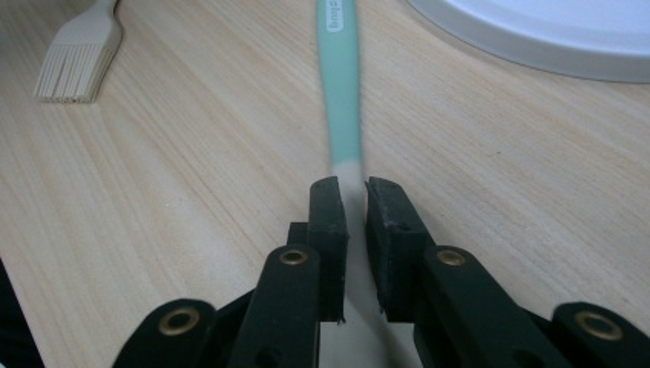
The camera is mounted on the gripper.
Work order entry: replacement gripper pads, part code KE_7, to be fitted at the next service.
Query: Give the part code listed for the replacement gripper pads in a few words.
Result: KE_7
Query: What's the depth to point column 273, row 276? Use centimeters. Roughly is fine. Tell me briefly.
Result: Estimated at 6 cm.
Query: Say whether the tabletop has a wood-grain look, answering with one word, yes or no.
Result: Yes
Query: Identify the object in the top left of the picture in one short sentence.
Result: It is a pale brush with thick bristles, like a pastry brush.
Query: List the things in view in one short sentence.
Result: A pale brush, a utensil with a teal handle, part of a round white object and black gripper jaws are in view on a wood-grain table.
